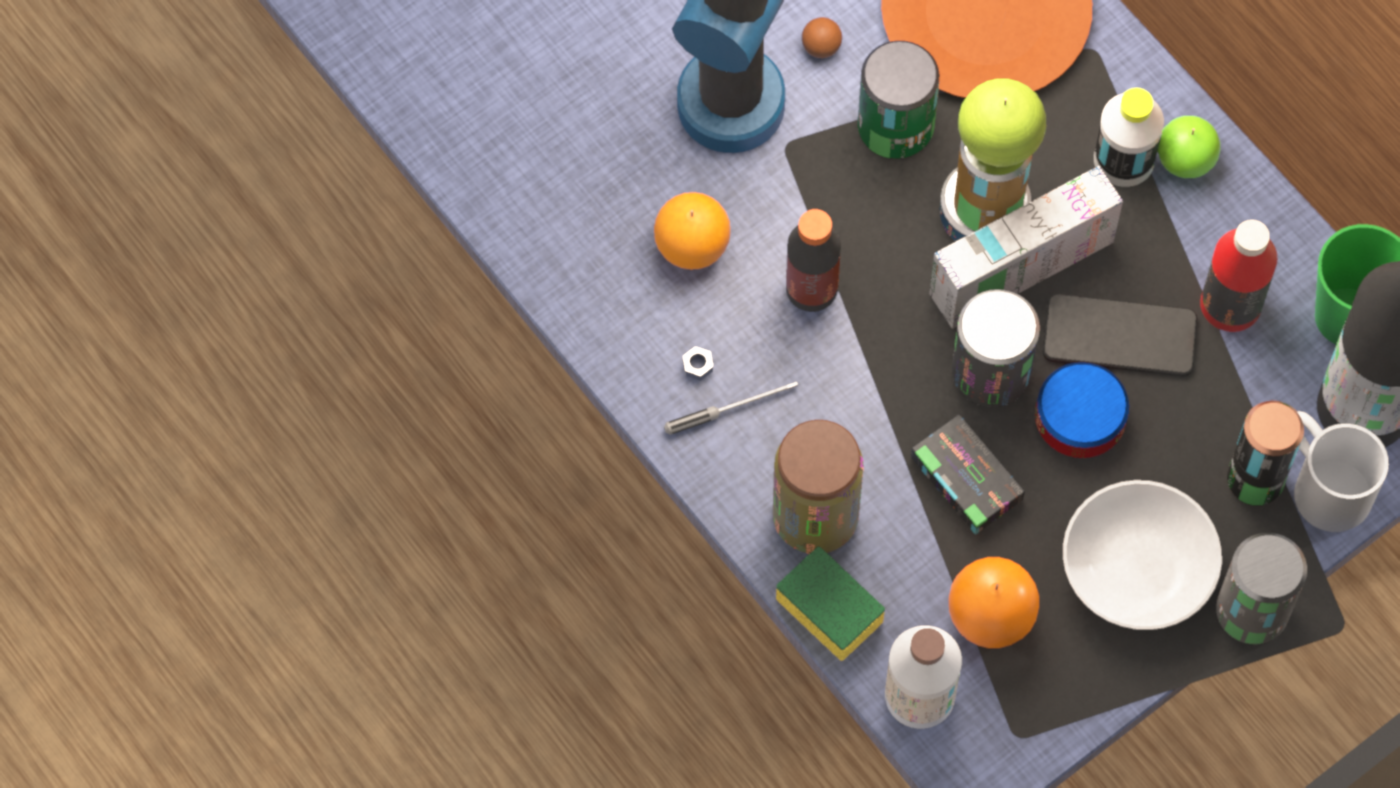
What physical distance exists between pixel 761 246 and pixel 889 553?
33.1 cm

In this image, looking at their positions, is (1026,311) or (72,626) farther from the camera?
(72,626)

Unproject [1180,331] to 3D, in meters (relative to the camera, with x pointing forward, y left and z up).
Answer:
(3.460, -0.451, 0.059)

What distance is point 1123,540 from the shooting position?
3.385 m

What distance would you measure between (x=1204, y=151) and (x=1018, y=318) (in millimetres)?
279

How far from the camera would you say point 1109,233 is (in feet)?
11.406

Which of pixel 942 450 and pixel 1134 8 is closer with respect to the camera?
pixel 942 450

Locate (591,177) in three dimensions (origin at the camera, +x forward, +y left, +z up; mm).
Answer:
(3535, 104, 208)

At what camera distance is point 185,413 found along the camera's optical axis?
415.0cm

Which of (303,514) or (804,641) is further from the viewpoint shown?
(303,514)

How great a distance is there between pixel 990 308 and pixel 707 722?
82.2 cm

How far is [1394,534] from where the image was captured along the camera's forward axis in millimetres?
4084

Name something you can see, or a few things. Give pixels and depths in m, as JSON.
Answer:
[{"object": "screwdriver", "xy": [714, 412], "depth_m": 3.428}, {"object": "nut", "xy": [697, 355], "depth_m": 3.455}]

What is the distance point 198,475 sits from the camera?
4.122 metres

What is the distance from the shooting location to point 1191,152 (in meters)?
3.484

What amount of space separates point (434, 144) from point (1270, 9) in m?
0.983

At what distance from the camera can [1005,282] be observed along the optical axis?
135.41 inches

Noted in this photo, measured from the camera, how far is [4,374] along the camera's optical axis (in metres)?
4.170
